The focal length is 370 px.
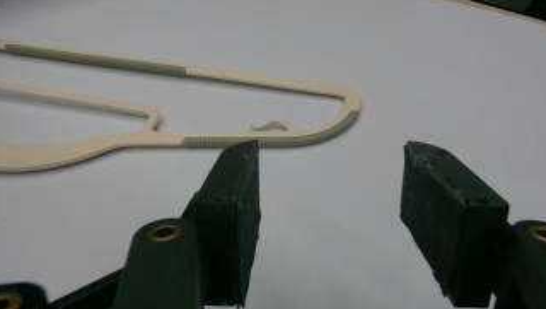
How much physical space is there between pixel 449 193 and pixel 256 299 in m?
0.114

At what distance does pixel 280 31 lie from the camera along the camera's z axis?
1.198 ft

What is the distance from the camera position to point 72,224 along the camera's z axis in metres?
0.192

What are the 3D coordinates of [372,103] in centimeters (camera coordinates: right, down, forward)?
(7.6, -3.9, 27.6)

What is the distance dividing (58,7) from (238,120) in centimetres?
25.9

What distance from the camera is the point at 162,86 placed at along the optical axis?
0.939 feet

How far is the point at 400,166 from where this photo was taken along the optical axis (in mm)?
226

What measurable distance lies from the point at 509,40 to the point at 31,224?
0.431 metres

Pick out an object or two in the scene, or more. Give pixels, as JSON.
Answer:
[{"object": "hanger", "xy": [108, 147]}]

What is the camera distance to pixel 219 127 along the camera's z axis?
25.0 cm

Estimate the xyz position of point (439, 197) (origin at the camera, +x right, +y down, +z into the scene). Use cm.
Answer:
(3.7, 0.9, 7.9)

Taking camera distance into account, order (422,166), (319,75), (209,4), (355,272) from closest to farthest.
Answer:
(422,166)
(355,272)
(319,75)
(209,4)

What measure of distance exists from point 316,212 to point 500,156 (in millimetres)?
136

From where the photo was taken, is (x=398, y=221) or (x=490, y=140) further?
(x=490, y=140)

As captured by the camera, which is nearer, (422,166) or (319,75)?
(422,166)

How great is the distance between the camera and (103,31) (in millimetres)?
349

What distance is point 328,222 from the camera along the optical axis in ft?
0.638

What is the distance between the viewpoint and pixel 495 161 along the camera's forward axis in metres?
0.232
